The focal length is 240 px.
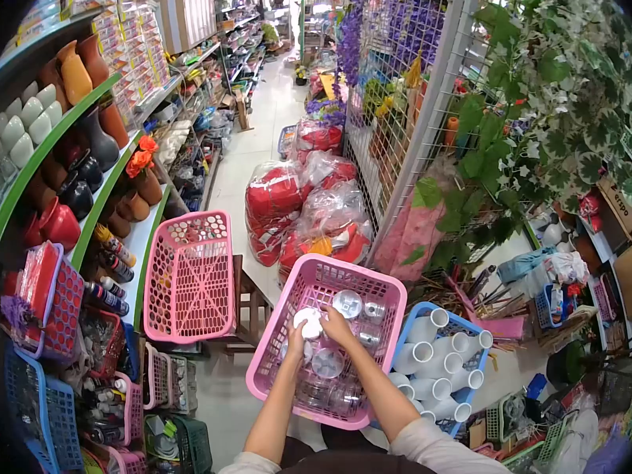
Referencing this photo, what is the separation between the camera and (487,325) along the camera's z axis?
86.1cm

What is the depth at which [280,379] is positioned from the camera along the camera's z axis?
1.433ft

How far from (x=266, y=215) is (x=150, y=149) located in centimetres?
75.5

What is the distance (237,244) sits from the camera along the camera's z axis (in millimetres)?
1830

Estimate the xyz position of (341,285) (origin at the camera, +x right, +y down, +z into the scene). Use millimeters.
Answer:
(77, 146, 724)

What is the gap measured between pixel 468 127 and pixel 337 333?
2.023 feet

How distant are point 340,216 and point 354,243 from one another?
0.135m

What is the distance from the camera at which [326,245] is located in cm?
96.6

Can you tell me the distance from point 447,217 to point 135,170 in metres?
1.253

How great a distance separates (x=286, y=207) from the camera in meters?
1.383

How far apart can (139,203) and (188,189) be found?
72.3 centimetres

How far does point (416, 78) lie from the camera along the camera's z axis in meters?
0.493

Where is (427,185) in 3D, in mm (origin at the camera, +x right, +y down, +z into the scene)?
(279, -128, 553)

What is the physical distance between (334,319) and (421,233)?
0.352 meters

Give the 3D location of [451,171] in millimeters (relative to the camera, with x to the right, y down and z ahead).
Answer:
(326, -159, 505)

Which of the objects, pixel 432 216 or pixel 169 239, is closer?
pixel 432 216

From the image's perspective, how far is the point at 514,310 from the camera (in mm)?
788

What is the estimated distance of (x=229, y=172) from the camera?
83.73 inches

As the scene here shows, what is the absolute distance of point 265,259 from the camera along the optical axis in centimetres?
156.4
